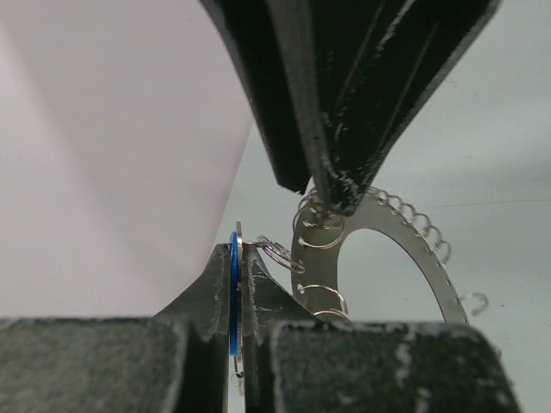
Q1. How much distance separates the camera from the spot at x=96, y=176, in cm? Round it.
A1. About 61 cm

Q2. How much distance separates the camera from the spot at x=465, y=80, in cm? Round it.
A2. About 48 cm

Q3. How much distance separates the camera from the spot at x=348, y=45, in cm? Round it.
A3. About 10 cm

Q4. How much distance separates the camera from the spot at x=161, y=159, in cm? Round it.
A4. About 68 cm

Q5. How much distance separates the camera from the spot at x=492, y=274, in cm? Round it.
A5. About 38 cm

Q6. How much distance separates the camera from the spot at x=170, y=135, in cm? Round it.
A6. About 70 cm

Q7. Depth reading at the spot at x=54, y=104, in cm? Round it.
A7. About 57 cm

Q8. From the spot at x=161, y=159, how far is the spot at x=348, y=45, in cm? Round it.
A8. About 63 cm

